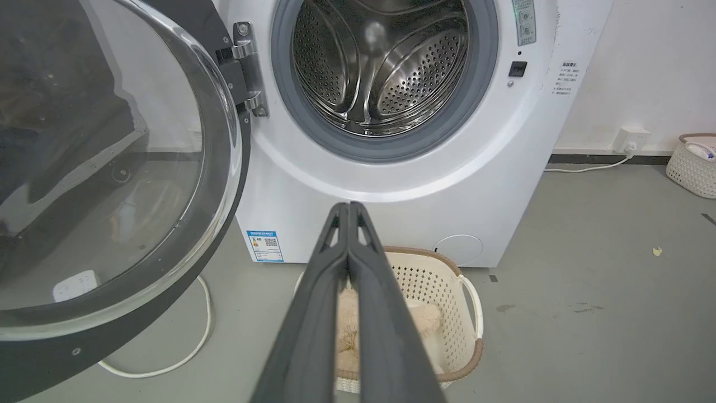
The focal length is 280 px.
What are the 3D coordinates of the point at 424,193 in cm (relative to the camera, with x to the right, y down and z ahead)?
(13.6, -0.2, 53.5)

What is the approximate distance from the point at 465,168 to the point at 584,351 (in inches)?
17.90

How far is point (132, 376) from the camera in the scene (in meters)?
0.515

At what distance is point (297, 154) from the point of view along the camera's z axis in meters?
0.517

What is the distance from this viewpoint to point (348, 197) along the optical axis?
0.548 meters

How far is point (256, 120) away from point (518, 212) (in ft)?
1.763

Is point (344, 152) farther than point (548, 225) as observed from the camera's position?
No

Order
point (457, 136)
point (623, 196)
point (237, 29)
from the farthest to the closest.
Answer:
point (623, 196) > point (457, 136) > point (237, 29)

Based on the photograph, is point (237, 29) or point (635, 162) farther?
point (635, 162)

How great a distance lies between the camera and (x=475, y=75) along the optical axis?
1.364ft

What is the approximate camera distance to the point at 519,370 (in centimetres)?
51.3

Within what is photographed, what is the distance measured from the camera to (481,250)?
629 mm

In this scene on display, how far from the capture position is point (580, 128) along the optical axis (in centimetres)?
99.4

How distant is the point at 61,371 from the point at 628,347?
920mm

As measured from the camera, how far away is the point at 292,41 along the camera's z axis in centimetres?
40.6

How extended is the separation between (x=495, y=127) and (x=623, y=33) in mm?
793

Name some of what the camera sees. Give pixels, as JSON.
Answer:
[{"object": "door", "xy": [111, 167]}]

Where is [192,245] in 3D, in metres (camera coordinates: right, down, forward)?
(-0.181, 0.056, 0.302)
